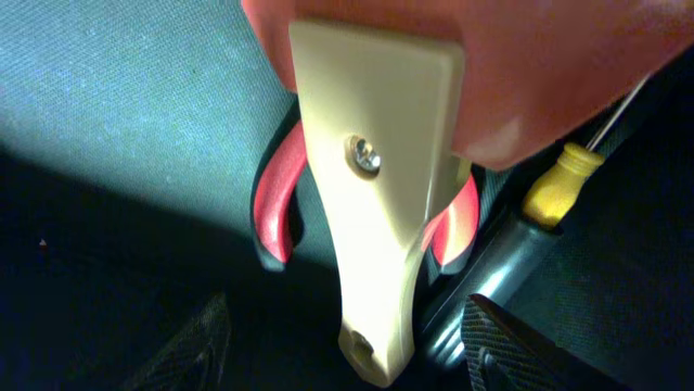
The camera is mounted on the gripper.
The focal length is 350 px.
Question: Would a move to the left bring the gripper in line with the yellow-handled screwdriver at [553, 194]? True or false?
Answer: False

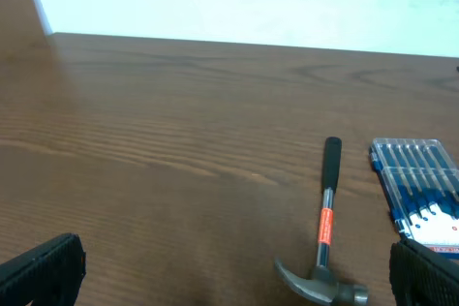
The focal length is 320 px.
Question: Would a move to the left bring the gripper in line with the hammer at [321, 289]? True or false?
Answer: False

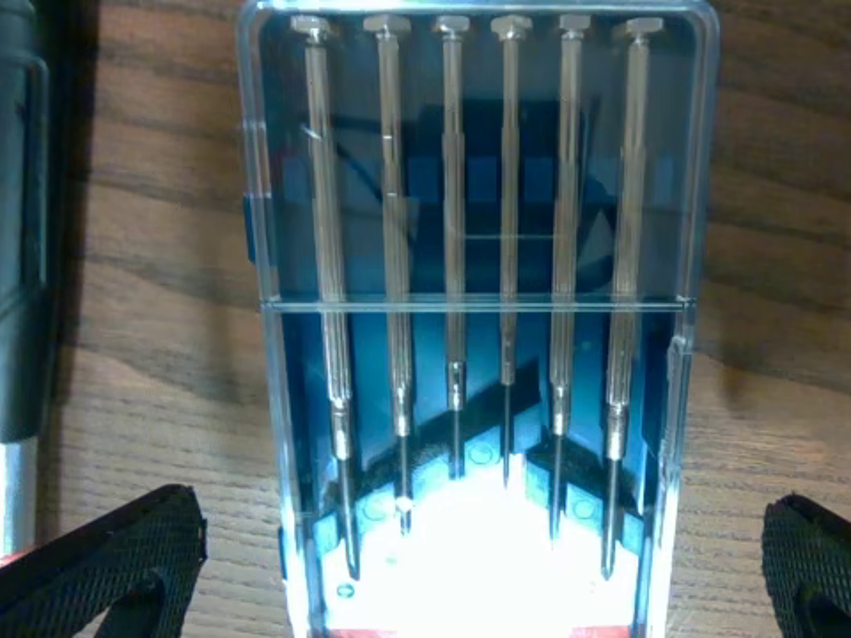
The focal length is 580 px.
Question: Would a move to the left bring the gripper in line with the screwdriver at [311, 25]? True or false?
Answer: True

